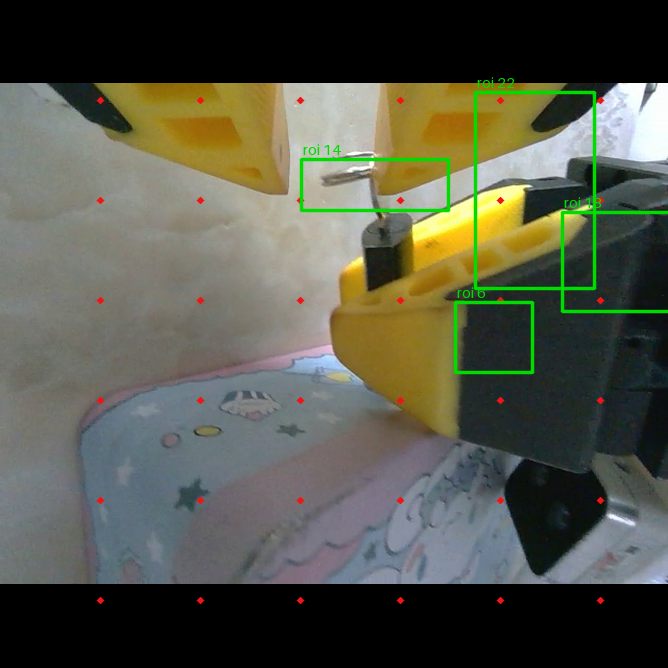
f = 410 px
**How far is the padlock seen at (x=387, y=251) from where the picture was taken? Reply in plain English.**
About 111 millimeters from the camera.

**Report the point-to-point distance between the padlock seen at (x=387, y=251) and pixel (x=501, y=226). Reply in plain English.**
33 millimeters

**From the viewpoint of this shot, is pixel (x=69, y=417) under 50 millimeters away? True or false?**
False

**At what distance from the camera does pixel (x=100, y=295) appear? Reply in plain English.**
Around 108 millimeters.

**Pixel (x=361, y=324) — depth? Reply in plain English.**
Pixel (x=361, y=324) sits about 102 millimeters away.

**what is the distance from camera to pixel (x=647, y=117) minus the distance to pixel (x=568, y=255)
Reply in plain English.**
It's 516 millimeters farther away.

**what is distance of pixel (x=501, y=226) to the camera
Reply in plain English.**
Pixel (x=501, y=226) sits about 114 millimeters away.

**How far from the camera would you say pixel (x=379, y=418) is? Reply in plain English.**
105 millimeters.

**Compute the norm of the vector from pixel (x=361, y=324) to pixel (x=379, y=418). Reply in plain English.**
Approximately 25 millimeters.

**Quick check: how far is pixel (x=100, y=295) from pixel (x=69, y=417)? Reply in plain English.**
Straight line: 34 millimeters.

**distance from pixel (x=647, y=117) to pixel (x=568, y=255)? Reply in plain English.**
The distance is about 723 millimeters.

